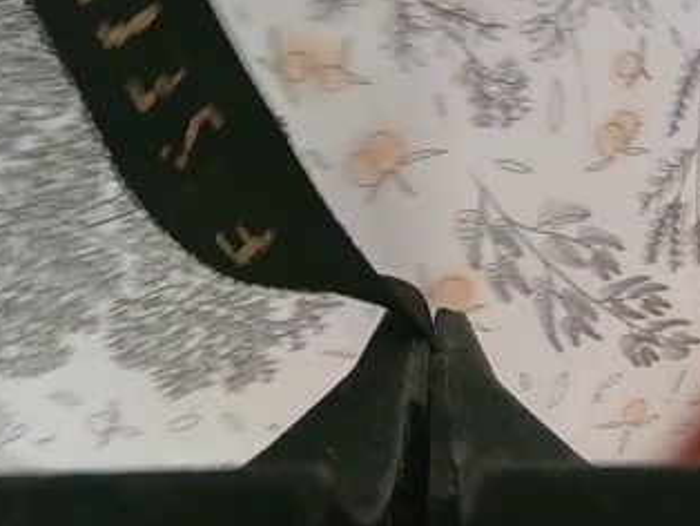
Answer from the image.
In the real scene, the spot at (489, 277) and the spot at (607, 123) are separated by 2.1 in, point to point.
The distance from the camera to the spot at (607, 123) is 8.9 in.
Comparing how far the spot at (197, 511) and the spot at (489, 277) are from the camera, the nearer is the spot at (197, 511).
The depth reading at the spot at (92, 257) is 7.7 in.
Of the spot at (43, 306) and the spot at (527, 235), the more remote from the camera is the spot at (527, 235).
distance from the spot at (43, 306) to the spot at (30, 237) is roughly 0.7 in
